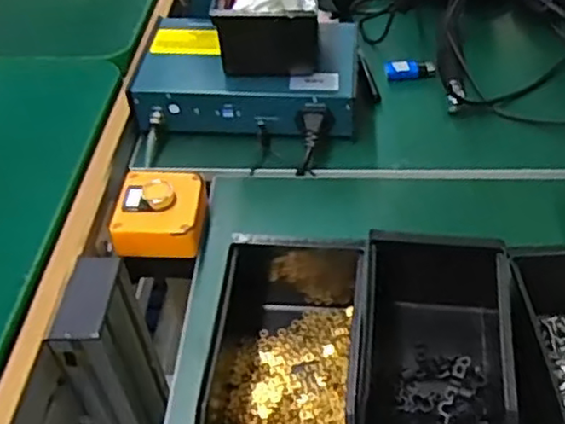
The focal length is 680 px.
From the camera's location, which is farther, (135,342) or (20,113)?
(20,113)

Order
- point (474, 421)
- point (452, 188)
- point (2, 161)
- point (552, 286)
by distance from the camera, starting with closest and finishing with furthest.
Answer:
point (474, 421), point (552, 286), point (452, 188), point (2, 161)

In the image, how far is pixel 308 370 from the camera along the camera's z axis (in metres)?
0.524

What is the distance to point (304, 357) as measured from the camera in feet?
1.749

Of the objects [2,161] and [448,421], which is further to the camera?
[2,161]

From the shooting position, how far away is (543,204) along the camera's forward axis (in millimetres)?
642

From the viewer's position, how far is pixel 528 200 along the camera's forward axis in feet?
2.121

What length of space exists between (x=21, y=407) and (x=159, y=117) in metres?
0.329

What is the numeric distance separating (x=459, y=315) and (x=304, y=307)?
0.422 ft

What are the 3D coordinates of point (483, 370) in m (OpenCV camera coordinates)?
(0.153, 0.121, 0.509)

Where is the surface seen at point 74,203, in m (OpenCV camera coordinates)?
(-0.183, -0.007, 0.626)

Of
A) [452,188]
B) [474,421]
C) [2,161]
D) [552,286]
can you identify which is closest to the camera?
[474,421]

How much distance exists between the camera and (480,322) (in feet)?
1.785

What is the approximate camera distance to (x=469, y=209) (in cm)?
64.8

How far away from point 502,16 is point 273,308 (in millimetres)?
586

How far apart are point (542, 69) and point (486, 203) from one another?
0.273 m

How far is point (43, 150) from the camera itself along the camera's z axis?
31.87 inches

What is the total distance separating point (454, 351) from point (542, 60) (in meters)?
0.473

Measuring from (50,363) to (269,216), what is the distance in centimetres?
23.1

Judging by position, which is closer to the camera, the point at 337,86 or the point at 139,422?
the point at 139,422

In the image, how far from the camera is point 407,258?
0.587m

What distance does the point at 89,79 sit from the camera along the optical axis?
0.832 metres

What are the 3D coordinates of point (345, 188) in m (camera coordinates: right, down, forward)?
(0.063, -0.023, 0.676)
